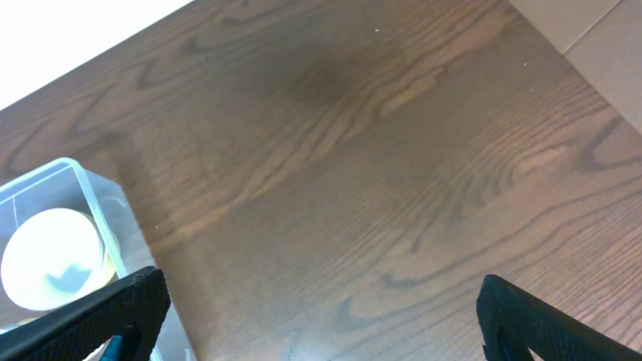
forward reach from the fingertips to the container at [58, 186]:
29.0 cm.
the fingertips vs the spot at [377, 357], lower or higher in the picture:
Higher.
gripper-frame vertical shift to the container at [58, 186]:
Down 10.4 cm.
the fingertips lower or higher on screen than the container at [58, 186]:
Lower.
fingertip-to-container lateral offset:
Left 32.7 cm.
